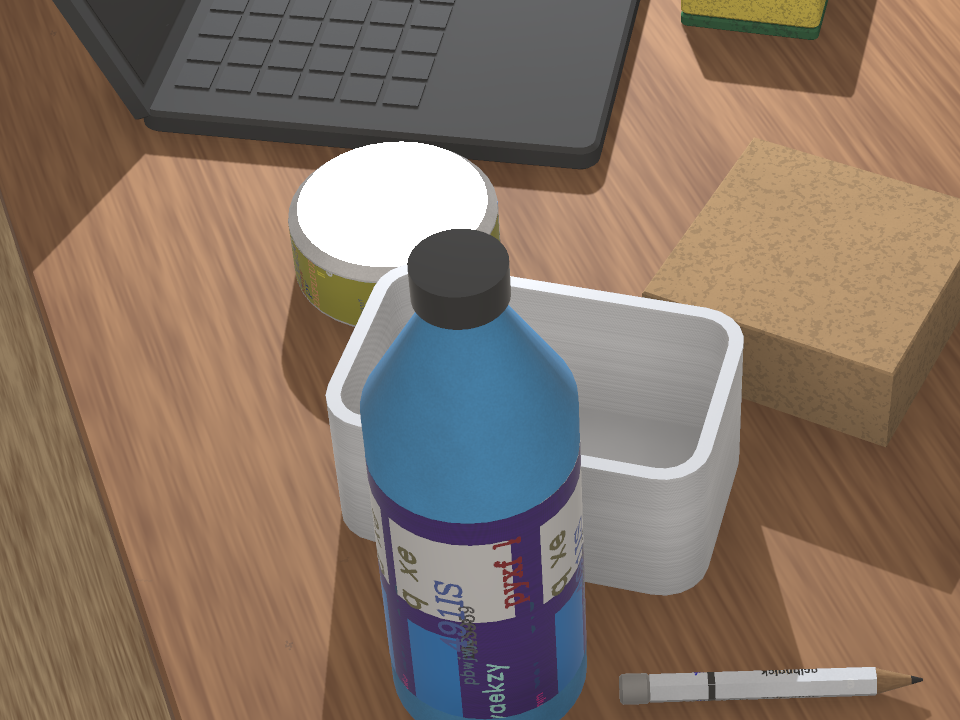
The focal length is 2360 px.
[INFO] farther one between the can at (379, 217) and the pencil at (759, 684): The can.
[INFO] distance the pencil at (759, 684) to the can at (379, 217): 25.8 cm.
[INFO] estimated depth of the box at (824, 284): 89.8 cm.
